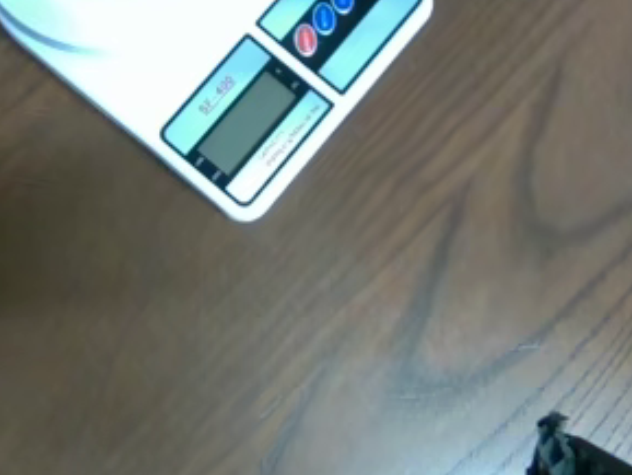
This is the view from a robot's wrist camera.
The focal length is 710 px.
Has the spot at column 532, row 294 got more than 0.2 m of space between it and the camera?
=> Yep.
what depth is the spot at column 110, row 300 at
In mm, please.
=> ~334 mm.
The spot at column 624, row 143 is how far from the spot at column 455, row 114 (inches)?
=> ~3.2 in.
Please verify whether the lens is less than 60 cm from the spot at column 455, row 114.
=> Yep.
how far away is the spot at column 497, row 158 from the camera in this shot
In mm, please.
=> ~366 mm.
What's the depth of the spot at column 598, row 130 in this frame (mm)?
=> ~374 mm.
